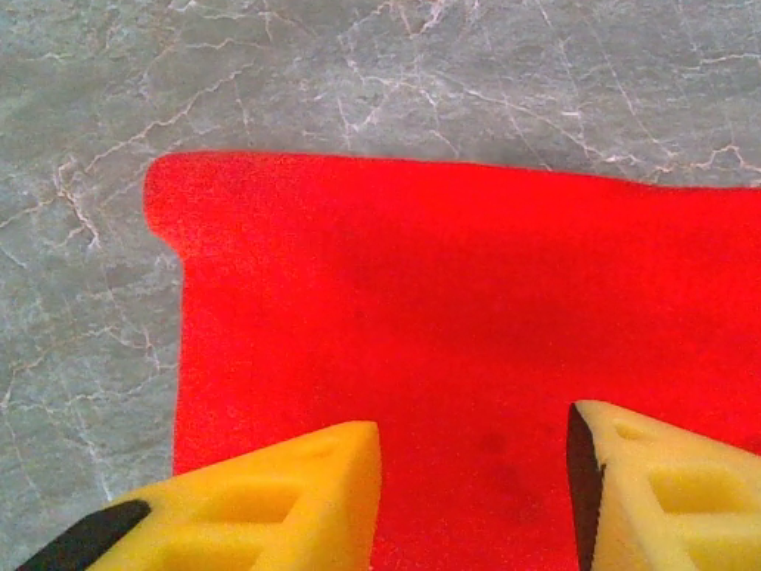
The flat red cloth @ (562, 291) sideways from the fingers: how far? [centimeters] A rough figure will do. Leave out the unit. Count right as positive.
2
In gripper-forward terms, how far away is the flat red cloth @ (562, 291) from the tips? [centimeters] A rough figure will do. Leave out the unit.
4
